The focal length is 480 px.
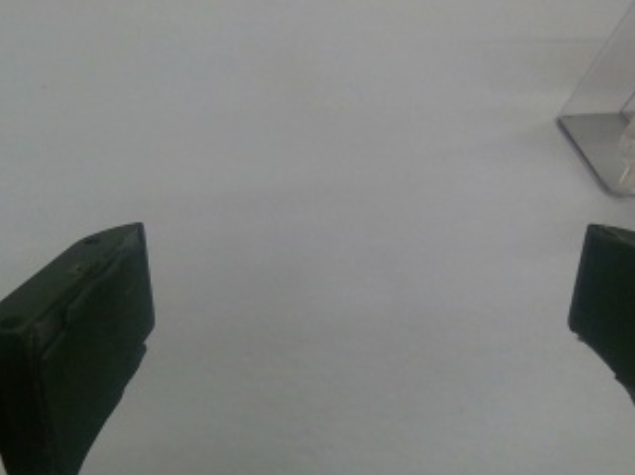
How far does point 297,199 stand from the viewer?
0.667 feet

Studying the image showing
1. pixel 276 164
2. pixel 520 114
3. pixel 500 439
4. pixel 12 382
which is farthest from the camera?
pixel 520 114

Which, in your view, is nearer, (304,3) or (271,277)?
(271,277)

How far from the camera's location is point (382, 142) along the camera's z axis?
0.230 meters

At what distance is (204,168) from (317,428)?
0.118m

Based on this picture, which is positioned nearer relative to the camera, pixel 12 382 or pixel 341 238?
pixel 12 382

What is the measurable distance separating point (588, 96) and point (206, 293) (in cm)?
21.0

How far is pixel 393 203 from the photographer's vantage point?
0.208 meters

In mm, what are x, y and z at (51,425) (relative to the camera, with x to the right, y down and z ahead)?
(-36, 25, 62)

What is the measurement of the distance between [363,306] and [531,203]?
0.328ft

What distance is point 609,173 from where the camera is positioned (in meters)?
0.230

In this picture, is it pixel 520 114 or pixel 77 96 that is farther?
pixel 520 114

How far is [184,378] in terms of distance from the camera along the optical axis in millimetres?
154

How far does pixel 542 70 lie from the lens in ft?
0.933

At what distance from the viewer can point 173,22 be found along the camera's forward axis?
26.8 cm

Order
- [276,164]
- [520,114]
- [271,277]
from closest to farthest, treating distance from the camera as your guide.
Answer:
1. [271,277]
2. [276,164]
3. [520,114]

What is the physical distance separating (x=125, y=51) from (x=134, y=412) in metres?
0.190

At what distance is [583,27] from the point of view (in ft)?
1.057

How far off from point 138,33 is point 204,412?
0.210 metres

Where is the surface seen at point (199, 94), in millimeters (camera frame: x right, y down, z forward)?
(-59, -71, 235)

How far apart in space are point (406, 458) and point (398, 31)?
243mm

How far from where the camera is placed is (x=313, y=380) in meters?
0.158

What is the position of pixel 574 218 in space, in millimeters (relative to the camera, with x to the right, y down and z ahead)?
(117, -8, 216)
